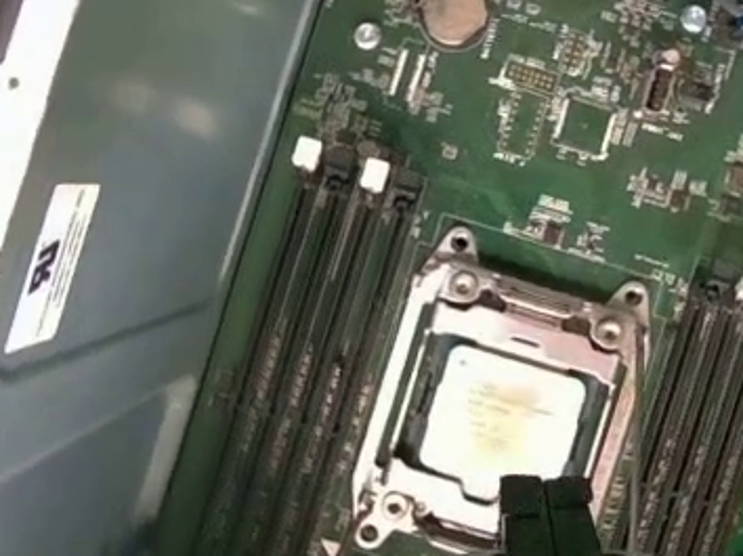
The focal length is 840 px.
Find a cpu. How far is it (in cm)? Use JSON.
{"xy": [498, 416], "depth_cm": 24.8}
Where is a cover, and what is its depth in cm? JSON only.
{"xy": [523, 298], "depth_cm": 25.0}
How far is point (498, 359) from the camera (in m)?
0.248
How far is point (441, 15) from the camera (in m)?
0.251
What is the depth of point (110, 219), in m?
0.164
